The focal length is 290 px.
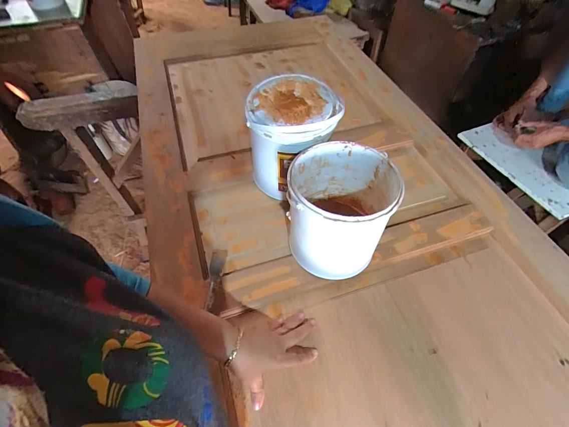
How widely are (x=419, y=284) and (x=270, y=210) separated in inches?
13.53

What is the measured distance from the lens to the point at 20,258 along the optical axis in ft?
0.630

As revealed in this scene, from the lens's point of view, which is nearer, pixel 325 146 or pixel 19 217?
pixel 19 217

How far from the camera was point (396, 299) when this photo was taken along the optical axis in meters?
0.548

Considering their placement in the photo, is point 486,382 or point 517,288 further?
point 517,288

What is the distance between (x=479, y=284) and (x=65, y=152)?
2.072m

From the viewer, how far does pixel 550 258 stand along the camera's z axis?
0.601 m

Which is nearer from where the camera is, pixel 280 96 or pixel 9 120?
pixel 280 96

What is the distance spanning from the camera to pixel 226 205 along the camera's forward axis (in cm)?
66.6

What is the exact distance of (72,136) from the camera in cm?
94.8

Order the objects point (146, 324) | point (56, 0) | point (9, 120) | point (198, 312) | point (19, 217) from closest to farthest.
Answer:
1. point (19, 217)
2. point (146, 324)
3. point (198, 312)
4. point (56, 0)
5. point (9, 120)

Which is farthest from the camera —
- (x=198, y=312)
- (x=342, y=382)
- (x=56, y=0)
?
(x=56, y=0)

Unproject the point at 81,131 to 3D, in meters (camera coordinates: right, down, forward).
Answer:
(-0.657, -0.267, 0.936)

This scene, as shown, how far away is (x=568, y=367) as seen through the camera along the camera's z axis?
48.3 centimetres

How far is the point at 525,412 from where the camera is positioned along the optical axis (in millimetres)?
442

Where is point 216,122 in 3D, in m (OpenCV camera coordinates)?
(-0.197, -0.262, 0.833)

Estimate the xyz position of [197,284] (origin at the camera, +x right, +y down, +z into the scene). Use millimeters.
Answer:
(-164, 134, 546)

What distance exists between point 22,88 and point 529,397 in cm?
233.3

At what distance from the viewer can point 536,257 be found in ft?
1.987

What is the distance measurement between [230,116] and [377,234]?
0.563 metres

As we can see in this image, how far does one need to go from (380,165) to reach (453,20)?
153.5 centimetres

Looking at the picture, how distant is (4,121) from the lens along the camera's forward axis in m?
1.571

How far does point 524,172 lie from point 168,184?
3.917 ft
